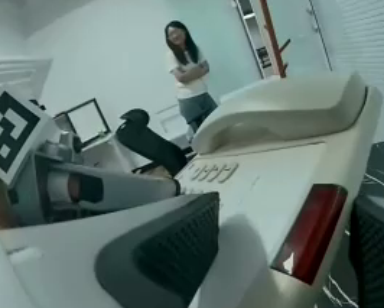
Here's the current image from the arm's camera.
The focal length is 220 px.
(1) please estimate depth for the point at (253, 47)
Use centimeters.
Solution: 288.9
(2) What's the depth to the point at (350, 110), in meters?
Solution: 0.082
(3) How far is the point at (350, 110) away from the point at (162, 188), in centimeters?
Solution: 15.4
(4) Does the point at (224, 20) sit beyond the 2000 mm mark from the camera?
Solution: Yes
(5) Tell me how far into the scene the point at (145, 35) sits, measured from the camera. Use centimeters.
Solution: 301.6
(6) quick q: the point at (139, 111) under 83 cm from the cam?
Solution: No
